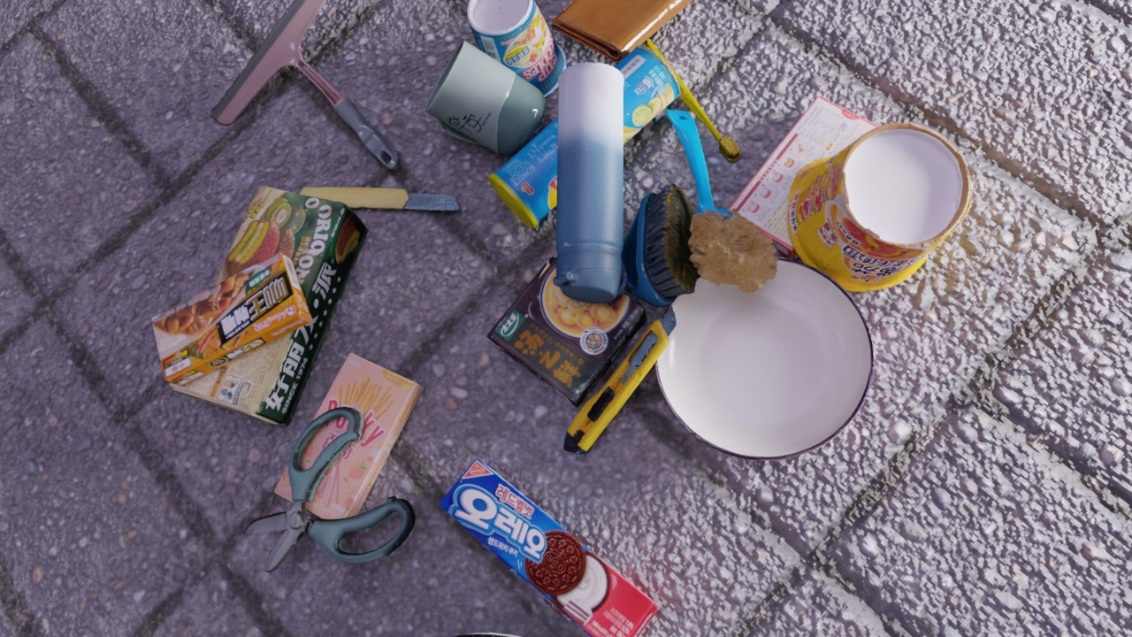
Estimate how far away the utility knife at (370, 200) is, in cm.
90.5
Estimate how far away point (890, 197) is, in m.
0.660
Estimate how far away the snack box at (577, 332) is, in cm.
79.4
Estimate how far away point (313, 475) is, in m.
0.756
